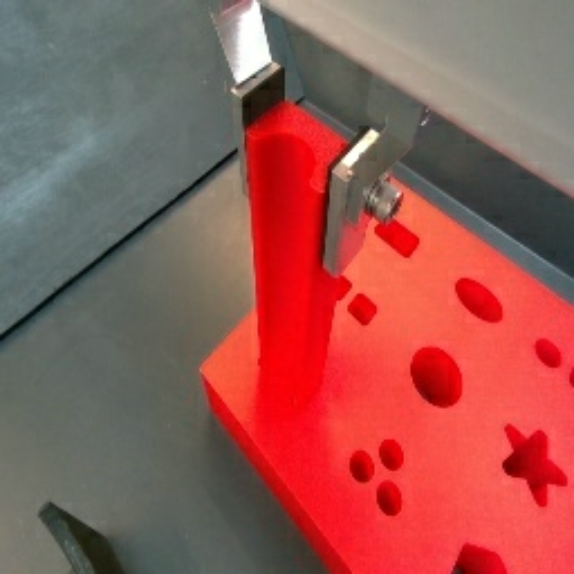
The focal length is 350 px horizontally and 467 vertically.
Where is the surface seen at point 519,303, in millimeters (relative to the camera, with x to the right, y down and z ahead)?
(184, 10, 268)

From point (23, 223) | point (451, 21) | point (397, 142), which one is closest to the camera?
point (451, 21)

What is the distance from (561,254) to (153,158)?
419mm

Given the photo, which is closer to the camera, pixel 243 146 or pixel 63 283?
pixel 243 146

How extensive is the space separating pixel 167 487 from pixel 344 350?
0.480 feet

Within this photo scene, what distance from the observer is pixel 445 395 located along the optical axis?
258 mm

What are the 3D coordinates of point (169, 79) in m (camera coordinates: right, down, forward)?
(-0.123, -0.171, 0.383)

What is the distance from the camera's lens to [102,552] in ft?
0.666

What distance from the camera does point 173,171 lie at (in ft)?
1.243

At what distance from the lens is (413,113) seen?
0.301 ft

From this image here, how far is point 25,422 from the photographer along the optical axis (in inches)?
10.55

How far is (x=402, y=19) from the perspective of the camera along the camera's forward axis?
0.071 metres

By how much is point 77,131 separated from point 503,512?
1.342ft

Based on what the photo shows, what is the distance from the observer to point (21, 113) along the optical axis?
312 millimetres

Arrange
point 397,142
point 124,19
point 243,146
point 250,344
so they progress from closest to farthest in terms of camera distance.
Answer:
point 397,142, point 243,146, point 250,344, point 124,19

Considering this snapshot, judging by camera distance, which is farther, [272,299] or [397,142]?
[272,299]

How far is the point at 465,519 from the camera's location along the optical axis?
0.647ft

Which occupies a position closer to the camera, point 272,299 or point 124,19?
point 272,299

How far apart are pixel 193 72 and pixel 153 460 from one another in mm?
314

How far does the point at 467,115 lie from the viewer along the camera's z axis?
7.0 cm

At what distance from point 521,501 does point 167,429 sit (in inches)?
9.35

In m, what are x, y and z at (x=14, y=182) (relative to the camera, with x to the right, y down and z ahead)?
(-0.236, -0.069, 0.307)

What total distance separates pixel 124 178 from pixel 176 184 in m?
0.052
